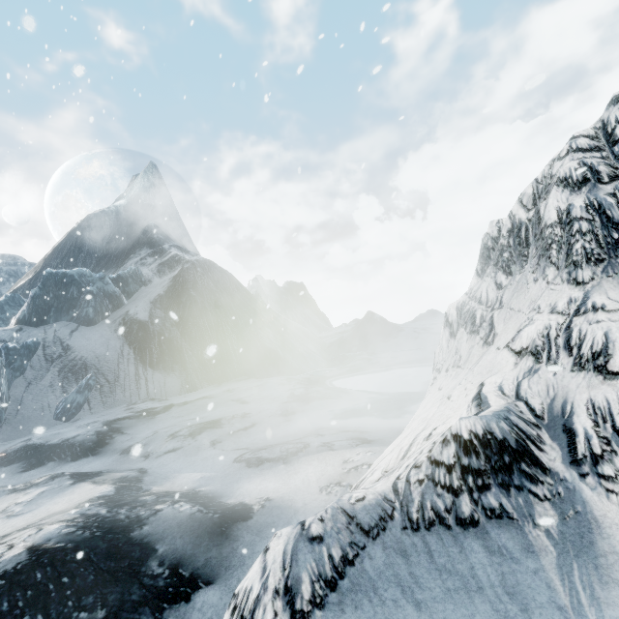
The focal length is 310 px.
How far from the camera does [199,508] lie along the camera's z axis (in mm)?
3979

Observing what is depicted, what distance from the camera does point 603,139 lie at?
3664 mm

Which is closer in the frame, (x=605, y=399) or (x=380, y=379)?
(x=605, y=399)

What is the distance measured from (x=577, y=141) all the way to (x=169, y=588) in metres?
6.48

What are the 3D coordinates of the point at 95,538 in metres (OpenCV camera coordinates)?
(-2.26, 2.41, 3.27)

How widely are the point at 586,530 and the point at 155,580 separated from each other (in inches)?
135

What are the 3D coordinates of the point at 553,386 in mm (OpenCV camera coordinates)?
(1899, 598, 2406)

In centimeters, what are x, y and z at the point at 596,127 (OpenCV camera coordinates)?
(355, -226, 384)

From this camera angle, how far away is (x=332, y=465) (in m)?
5.10

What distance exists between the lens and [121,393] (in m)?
15.9

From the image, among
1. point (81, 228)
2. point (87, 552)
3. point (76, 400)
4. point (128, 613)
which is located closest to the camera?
point (128, 613)

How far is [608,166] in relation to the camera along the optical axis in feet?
11.0

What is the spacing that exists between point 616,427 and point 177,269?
3122cm

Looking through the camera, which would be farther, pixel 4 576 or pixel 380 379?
pixel 380 379

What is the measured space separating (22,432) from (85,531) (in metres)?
14.6

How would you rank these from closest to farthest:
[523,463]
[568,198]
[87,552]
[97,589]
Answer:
1. [523,463]
2. [97,589]
3. [87,552]
4. [568,198]

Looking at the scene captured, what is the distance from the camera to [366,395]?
1120cm

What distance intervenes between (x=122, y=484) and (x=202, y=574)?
3.33m

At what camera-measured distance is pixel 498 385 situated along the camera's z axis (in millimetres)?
2695

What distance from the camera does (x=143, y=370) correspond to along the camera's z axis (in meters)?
18.0

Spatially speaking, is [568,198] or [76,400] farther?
[76,400]

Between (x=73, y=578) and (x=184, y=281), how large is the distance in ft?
75.9

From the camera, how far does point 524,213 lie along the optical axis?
4.04m
